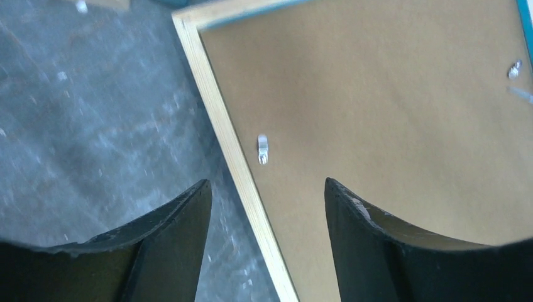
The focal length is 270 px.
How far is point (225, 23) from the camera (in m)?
0.22
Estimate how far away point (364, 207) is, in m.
0.10
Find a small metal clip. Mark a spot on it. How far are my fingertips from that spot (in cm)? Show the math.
Where the fingertips would meet: pixel (267, 185), depth ≈ 14.9 cm
Small metal clip: pixel (261, 138), depth ≈ 22.5 cm
Forward = object depth - fingertip depth = 22.5 - 14.9 = 7.6 cm
Right of the fingertips ≈ -0.6 cm
Down from the fingertips ≈ -2.9 cm
Distance = √(forward² + right² + down²) = √(7.6² + (-0.6)² + (-2.9)²) = 8.2 cm
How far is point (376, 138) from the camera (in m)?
0.25
